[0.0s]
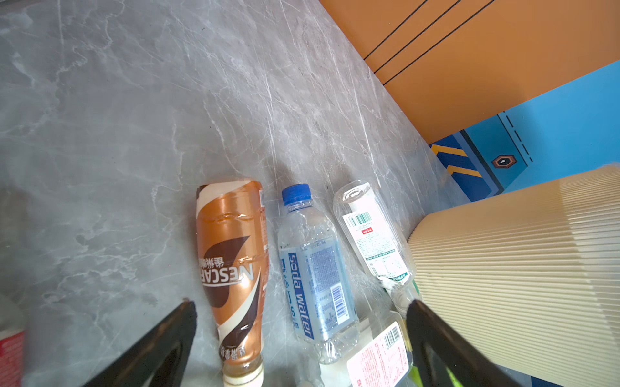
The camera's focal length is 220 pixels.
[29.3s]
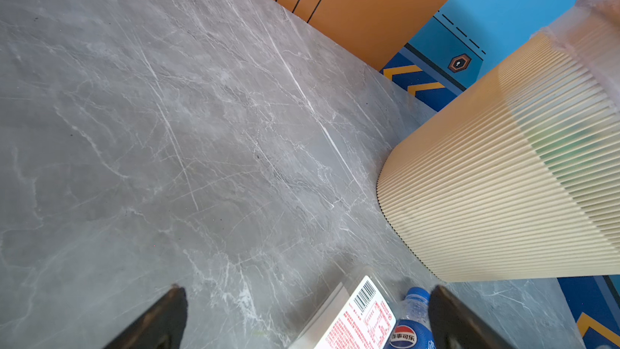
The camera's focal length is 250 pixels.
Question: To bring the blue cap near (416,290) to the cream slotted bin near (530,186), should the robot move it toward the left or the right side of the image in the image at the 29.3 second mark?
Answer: Right.

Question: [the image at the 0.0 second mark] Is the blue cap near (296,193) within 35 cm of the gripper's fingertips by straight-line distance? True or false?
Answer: True.

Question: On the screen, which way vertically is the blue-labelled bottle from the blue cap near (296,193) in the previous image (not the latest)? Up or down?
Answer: Down.

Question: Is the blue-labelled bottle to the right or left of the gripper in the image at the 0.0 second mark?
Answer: Right.

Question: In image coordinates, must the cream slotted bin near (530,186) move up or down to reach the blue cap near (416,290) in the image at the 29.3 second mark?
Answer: Down.

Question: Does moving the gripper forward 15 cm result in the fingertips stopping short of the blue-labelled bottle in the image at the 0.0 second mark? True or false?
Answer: False.

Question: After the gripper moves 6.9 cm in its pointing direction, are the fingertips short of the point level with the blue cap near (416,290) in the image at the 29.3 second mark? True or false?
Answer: True.

